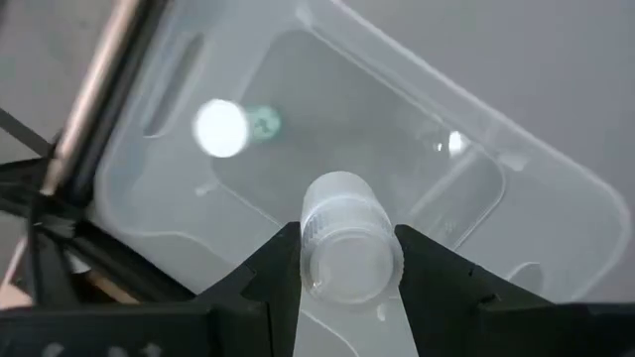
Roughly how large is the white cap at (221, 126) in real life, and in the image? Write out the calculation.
True size: about 2.6 cm
Endpoints: (221, 100), (221, 157)
Size in pixels = 157 - 100 = 57 px
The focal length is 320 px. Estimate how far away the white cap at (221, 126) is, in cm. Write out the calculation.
Distance = focal length * true size / size in pixels = 320 * 2.6 / 57 = 14.6 cm
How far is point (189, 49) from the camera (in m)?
0.20
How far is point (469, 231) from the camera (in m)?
0.21
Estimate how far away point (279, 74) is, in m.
0.20
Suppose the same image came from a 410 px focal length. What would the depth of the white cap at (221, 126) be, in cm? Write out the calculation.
Distance = focal length * true size / size in pixels = 410 * 2.6 / 57 = 18.7 cm
